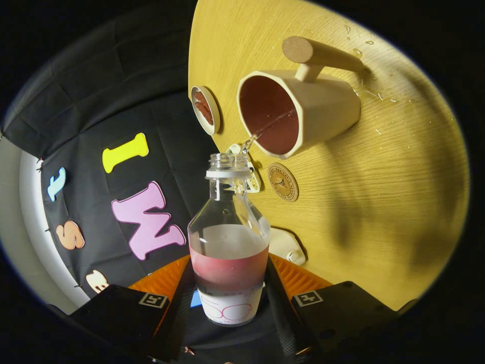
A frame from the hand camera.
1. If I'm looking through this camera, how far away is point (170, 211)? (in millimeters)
It's about 660 mm away.
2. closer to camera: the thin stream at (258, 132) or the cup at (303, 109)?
The cup.
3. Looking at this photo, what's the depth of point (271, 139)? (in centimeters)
The depth is 14.5 cm.
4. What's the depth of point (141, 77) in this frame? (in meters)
About 0.623 m.
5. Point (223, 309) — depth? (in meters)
It's roughly 0.098 m from the lens.
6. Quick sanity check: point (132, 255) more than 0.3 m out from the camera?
yes
